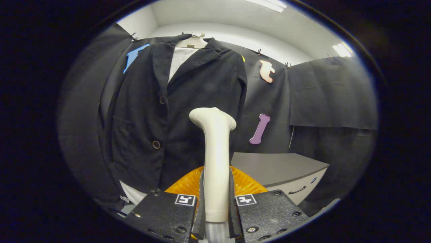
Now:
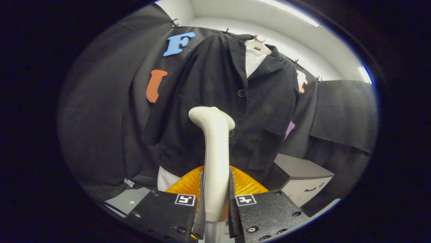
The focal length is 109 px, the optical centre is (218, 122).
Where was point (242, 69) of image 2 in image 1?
[164, 73]
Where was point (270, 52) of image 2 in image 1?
[205, 45]
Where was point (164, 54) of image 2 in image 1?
[123, 71]
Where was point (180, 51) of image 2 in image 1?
hidden
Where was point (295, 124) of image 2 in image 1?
[270, 116]
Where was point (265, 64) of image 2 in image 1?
[191, 59]
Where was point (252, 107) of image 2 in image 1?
[174, 112]
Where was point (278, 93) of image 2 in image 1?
[211, 88]
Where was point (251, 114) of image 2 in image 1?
[173, 120]
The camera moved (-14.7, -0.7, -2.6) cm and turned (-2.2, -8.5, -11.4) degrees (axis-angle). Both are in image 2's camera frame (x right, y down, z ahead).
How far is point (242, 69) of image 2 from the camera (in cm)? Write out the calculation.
Match in image 1: (164, 73)
Lens distortion: too large to triangulate
Estimated depth ≈ 27.1 cm
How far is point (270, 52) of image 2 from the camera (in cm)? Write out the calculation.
Match in image 1: (205, 45)
Lens distortion: too large to triangulate
Estimated depth ≈ 30.9 cm
